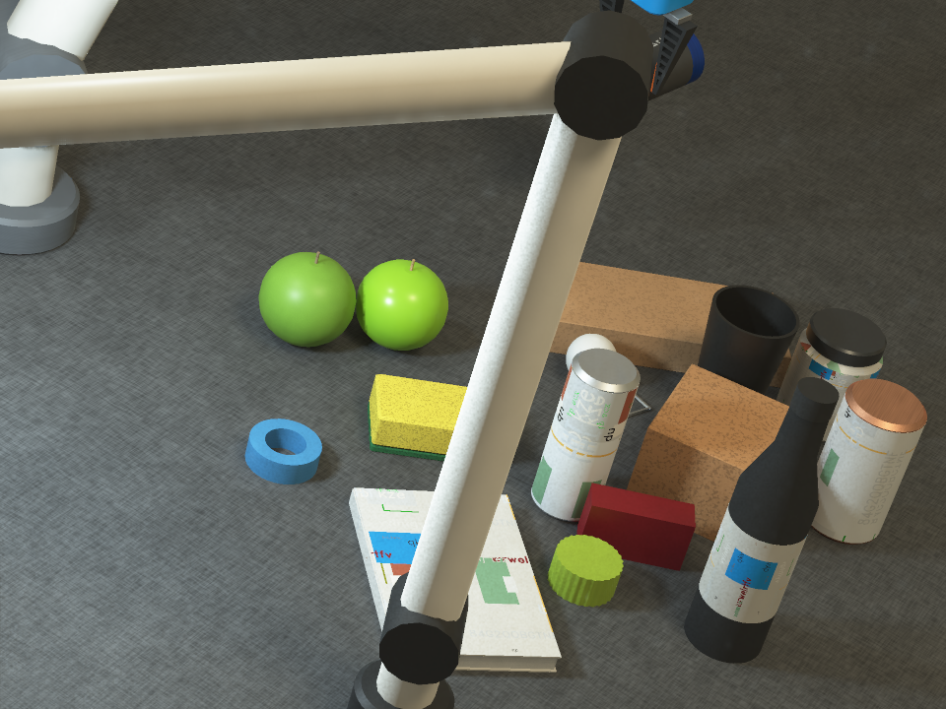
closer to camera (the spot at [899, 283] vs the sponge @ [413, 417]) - The sponge @ [413, 417].
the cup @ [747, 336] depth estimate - 1.97m.
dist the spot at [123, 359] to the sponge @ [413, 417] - 0.23m.
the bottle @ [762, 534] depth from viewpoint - 1.75m.
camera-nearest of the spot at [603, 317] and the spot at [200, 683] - The spot at [200, 683].
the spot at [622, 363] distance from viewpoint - 1.85m.
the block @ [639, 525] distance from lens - 1.86m.
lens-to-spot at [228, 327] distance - 2.01m.
